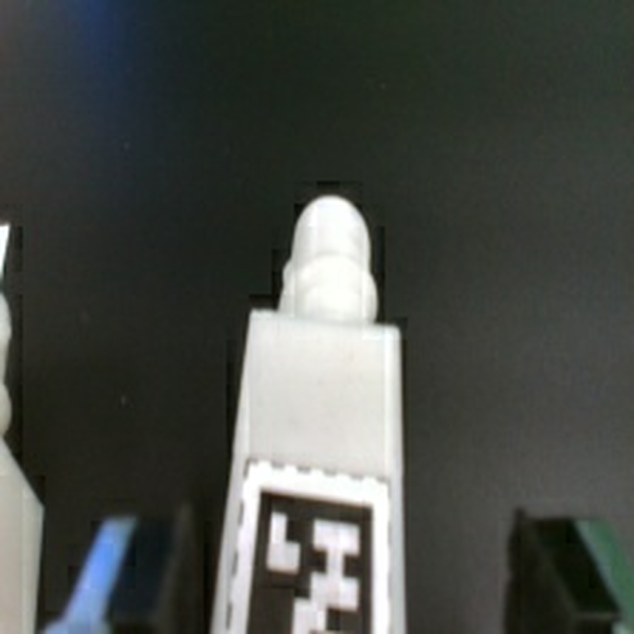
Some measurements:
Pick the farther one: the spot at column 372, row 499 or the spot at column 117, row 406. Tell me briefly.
Probably the spot at column 117, row 406.

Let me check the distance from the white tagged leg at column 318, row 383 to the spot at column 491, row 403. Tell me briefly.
They're about 58mm apart.

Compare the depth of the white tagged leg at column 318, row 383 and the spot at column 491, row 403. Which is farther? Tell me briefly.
Probably the spot at column 491, row 403.

